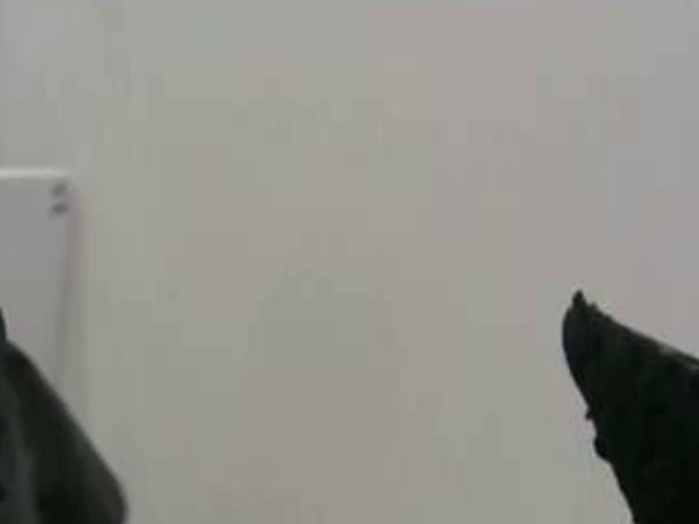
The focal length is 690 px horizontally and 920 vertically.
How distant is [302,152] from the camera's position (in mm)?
742

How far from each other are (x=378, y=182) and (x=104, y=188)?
1.366 ft

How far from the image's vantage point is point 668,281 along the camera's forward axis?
0.58 metres

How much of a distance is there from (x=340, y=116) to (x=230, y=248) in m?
0.18

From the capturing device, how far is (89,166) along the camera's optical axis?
91.8 cm

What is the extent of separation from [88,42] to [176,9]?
0.17 metres

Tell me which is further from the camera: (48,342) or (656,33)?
(48,342)

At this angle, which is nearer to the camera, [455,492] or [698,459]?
[698,459]

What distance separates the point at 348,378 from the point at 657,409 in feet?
2.06

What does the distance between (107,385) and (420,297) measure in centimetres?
48.8

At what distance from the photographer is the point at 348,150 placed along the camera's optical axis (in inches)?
28.13

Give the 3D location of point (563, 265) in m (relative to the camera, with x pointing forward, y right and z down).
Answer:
(0.616, 0.175, 0.004)

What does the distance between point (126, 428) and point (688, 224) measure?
0.69 metres

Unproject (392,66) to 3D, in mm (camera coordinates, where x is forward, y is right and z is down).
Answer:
(684, 37, -138)

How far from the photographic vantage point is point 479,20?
641mm

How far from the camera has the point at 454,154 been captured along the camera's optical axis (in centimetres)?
65.9

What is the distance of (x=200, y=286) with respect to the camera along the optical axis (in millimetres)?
827

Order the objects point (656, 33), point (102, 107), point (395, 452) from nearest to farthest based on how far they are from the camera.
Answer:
1. point (656, 33)
2. point (395, 452)
3. point (102, 107)

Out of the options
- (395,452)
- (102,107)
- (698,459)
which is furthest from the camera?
(102,107)

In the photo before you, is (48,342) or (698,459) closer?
(698,459)

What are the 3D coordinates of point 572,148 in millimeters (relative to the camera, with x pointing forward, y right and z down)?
(608, 178, -68)

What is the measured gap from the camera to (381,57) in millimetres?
690

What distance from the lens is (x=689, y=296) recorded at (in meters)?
0.57
